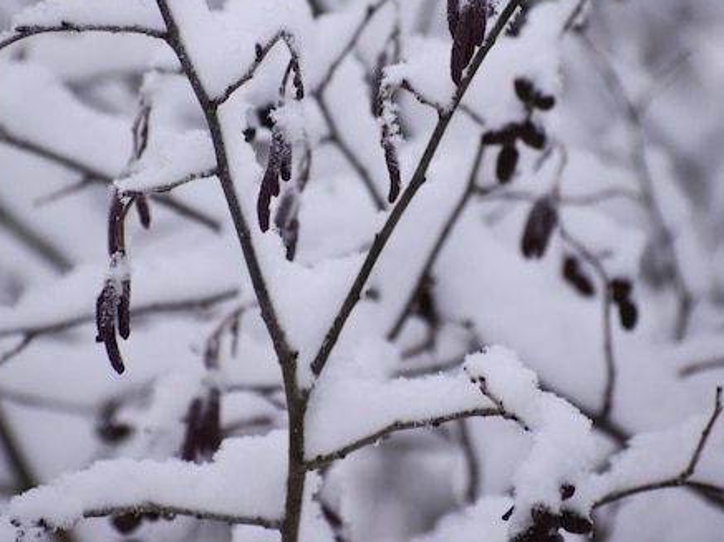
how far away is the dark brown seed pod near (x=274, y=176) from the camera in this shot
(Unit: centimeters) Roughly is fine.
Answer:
Roughly 30 cm.
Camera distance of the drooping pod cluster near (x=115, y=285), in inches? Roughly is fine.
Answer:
Looks like 12 in.
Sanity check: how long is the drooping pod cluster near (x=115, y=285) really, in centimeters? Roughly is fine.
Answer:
It's 6 cm long.
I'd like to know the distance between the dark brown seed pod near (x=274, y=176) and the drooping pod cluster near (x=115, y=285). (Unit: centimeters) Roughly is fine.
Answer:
I get 7 cm.
